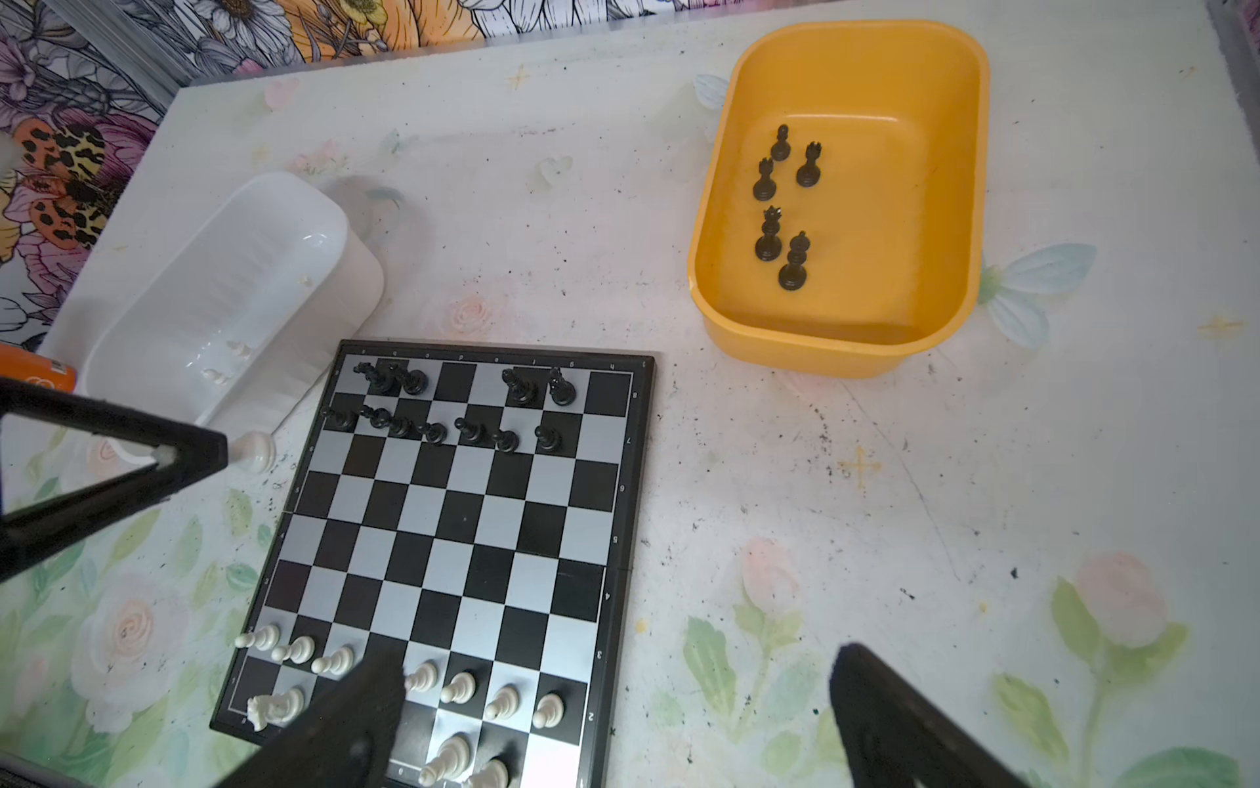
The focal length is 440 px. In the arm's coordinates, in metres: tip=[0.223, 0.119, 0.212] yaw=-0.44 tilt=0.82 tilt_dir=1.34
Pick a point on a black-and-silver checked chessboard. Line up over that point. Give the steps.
Black-and-silver checked chessboard: at (453, 551)
Going straight down, the gripper lands at: (681, 606)
Error right in the image ≈ -0.156 m
Error up in the image ≈ 0.034 m
Image right, in the arm's axes = (cos(yaw), sin(yaw)) = (cos(-0.44), sin(-0.44)) = (0.905, -0.426)
Image up, in the arm's axes = (-sin(yaw), cos(yaw)) = (0.426, 0.905)
Move = error right * image right + error up * image up = -0.156 * (0.905, -0.426) + 0.034 * (0.426, 0.905) = (-0.127, 0.097) m
New position = tip + move = (0.223, 0.119) + (-0.127, 0.097) = (0.096, 0.216) m
Distance to move = sqrt((-0.127)^2 + 0.097^2) = 0.160 m
Lined up to begin with (within 0.02 m)? 0.160 >= 0.02, so no
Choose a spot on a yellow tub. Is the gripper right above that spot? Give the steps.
Yellow tub: at (877, 88)
Going straight down, the gripper lands at: (681, 606)
Error right in the image ≈ 0.173 m
Error up in the image ≈ 0.353 m
Image right, in the arm's axes = (cos(yaw), sin(yaw)) = (cos(-0.44), sin(-0.44)) = (0.905, -0.426)
Image up, in the arm's axes = (-sin(yaw), cos(yaw)) = (0.426, 0.905)
Move = error right * image right + error up * image up = 0.173 * (0.905, -0.426) + 0.353 * (0.426, 0.905) = (0.307, 0.246) m
New position = tip + move = (0.223, 0.119) + (0.307, 0.246) = (0.530, 0.365) m
Distance to move = sqrt(0.307^2 + 0.246^2) = 0.393 m
Lined up (within 0.02 m)? 0.393 >= 0.02, so no
